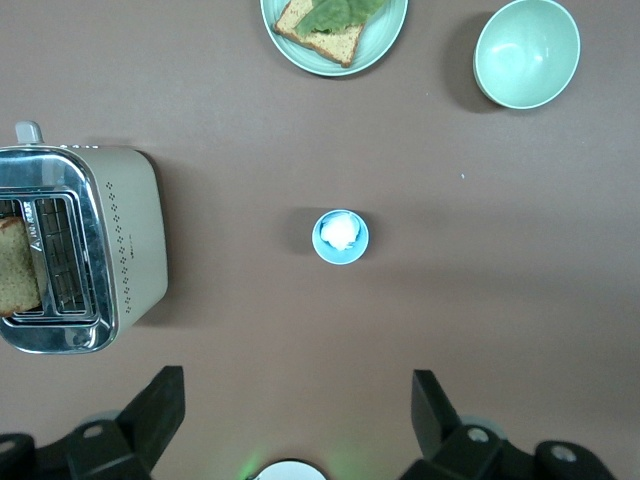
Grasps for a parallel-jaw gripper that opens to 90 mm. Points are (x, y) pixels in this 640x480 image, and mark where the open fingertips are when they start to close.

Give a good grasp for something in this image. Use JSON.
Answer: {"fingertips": [[310, 230], [368, 227]]}

